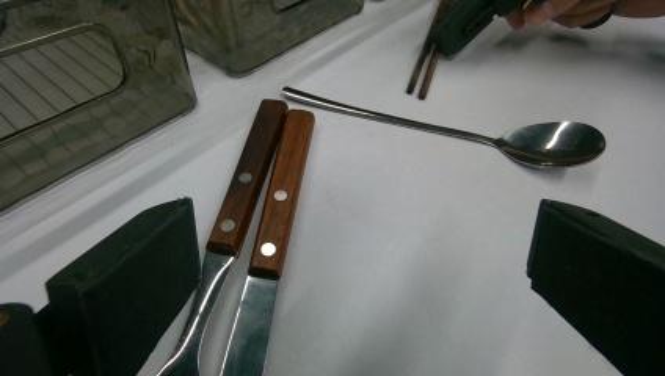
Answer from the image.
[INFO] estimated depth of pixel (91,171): 6.6 inches
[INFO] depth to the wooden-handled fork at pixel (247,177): 6.3 inches
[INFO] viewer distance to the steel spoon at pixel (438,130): 8.2 inches
